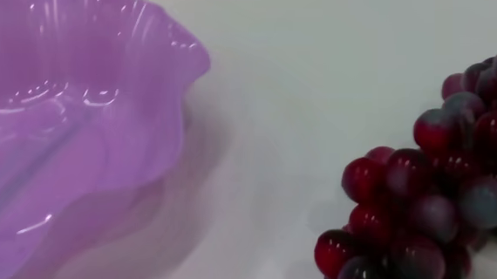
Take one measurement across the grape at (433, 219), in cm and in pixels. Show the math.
Physical span ≈ 1.5 cm
Opposite edges: (425, 233), (447, 199)
Apparent span = √((447 - 425)² + (233 - 199)²) = 40 px
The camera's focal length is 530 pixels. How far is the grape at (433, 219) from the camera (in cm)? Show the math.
Distance from the camera = focal length × physical span / apparent span = 530 × 1.5 / 40 = 19.9 cm
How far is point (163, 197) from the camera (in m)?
0.263
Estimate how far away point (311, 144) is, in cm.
28.0
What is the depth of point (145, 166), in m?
0.276
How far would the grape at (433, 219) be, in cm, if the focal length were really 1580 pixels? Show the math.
Distance from the camera = focal length × physical span / apparent span = 1580 × 1.5 / 40 = 59.2 cm
